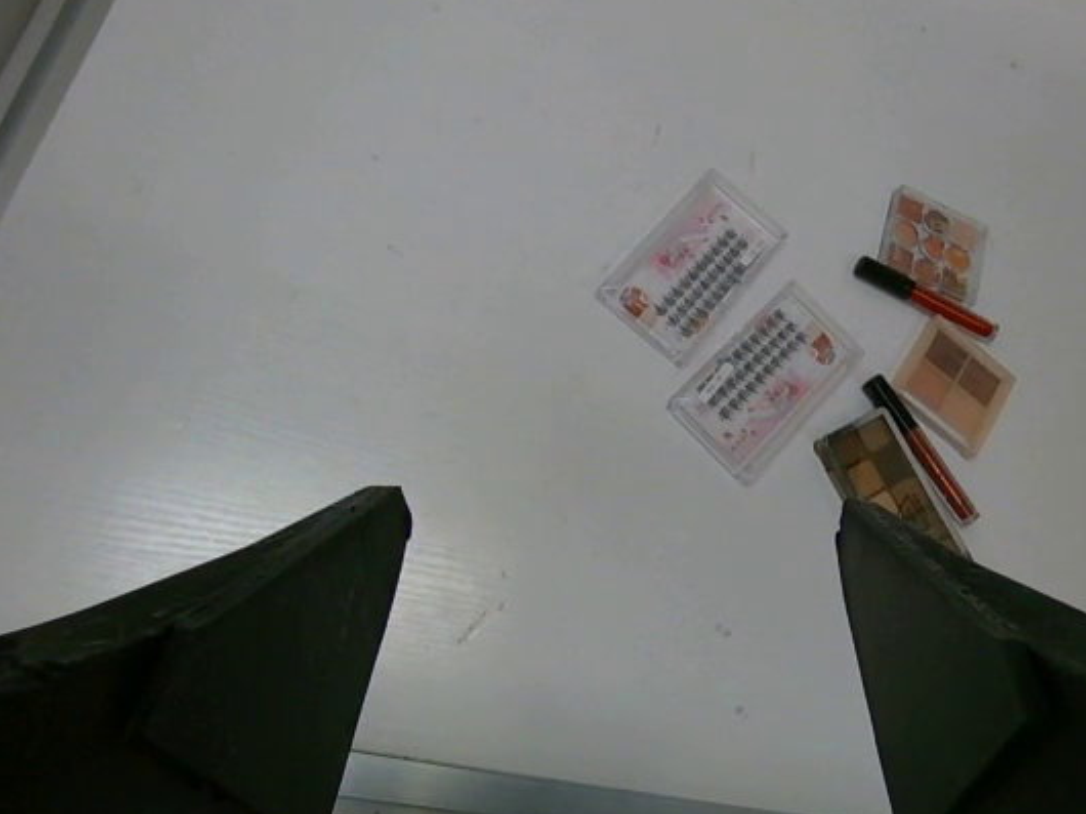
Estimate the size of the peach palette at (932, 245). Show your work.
Physical size ~ 7.4 cm
Edges: (886, 222), (980, 269)
Apparent size = sqrt((980 - 886)**2 + (269 - 222)**2) = 105 px
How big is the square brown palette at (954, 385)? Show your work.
Physical size ~ 6.8 cm
Edges: (913, 351), (995, 420)
Apparent size = sqrt((995 - 913)**2 + (420 - 351)**2) = 107 px
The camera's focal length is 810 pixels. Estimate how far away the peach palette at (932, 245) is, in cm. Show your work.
Distance from the camera = focal length * physical size / apparent size = 810 * 7.4 / 105 = 57.1 cm
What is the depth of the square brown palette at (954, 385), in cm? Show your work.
Distance from the camera = focal length * physical size / apparent size = 810 * 6.8 / 107 = 51.5 cm
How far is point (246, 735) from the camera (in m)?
0.094
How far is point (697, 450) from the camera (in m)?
0.446
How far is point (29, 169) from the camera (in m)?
0.390
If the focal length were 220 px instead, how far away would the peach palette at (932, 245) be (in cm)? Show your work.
Distance from the camera = focal length * physical size / apparent size = 220 * 7.4 / 105 = 15.5 cm
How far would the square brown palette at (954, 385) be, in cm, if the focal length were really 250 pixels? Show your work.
Distance from the camera = focal length * physical size / apparent size = 250 * 6.8 / 107 = 15.9 cm
